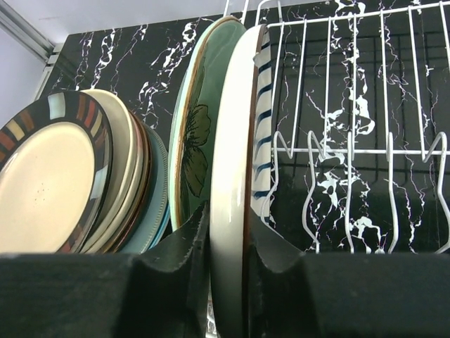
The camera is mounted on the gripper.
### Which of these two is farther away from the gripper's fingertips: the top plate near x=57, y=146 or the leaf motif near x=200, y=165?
the top plate

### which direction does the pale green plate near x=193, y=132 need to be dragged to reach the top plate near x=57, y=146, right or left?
left

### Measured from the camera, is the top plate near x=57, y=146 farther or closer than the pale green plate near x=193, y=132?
farther

